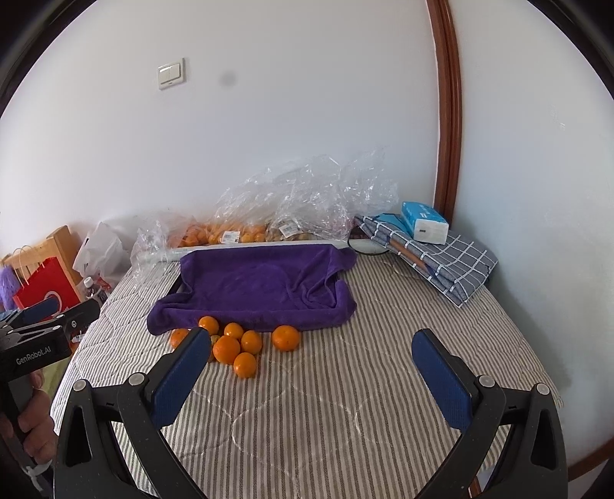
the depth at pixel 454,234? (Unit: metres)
About 0.546 metres
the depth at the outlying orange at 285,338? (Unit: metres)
About 0.325 metres
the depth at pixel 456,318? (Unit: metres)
About 0.359 metres
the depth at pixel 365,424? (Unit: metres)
About 0.230 metres
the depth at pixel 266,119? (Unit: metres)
About 0.540 metres
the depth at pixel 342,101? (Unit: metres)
About 0.526 metres
